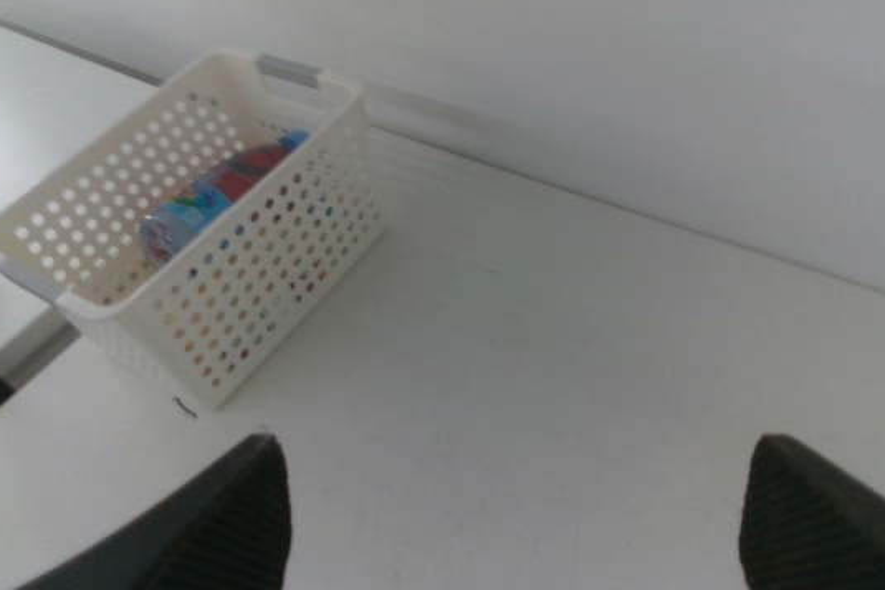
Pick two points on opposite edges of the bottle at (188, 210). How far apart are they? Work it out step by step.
Actual size ≈ 13.6 cm
Endpoints: (144, 250), (263, 145)
Size in the image = √((263 - 144)² + (250 - 145)²) = 159 px
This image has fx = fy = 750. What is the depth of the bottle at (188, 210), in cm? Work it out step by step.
Distance = focal length · actual size / size in the image = 750 · 13.6 / 159 = 64.2 cm
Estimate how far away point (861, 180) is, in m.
0.504
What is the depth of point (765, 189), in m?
0.559
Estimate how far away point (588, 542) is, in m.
0.473
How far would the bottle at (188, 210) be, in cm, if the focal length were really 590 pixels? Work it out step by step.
Distance = focal length · actual size / size in the image = 590 · 13.6 / 159 = 50.5 cm
